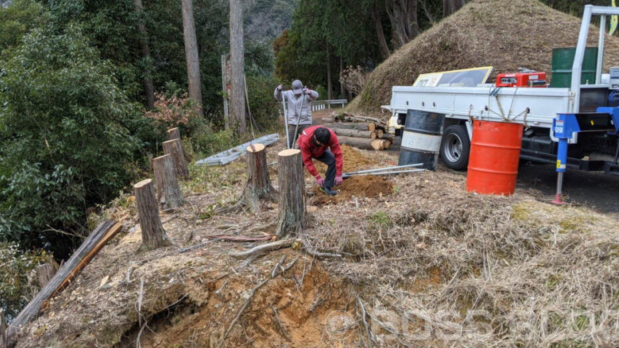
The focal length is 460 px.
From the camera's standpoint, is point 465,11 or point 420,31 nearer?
point 465,11

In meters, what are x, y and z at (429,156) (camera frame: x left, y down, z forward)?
(-1.99, -0.30, 7.68)

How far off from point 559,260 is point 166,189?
4927 millimetres

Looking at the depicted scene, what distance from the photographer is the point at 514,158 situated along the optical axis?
6070 millimetres

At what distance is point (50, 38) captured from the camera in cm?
1166

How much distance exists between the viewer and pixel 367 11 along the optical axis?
2642 centimetres

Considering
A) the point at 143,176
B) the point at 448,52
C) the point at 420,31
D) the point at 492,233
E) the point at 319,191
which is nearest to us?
the point at 492,233

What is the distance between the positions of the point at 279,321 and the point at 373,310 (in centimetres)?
87

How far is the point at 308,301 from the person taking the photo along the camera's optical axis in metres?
4.33

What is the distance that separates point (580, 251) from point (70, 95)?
33.7ft

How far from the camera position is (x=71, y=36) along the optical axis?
41.3 feet

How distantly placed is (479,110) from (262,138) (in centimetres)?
676

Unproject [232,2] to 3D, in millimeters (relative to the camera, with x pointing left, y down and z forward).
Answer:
(2519, -5605, 15195)

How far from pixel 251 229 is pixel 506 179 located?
3369 millimetres

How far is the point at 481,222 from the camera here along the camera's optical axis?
16.5 ft

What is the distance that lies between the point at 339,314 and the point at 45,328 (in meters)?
2.67

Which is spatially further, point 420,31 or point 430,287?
point 420,31

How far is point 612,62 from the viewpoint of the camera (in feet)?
36.7

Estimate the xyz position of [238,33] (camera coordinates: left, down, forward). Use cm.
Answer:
(233, -462, 1527)

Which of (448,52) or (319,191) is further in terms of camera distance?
(448,52)

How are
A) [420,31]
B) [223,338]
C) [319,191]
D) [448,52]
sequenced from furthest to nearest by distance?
[420,31] > [448,52] > [319,191] > [223,338]

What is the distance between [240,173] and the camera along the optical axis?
931cm

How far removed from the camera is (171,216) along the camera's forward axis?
637 centimetres
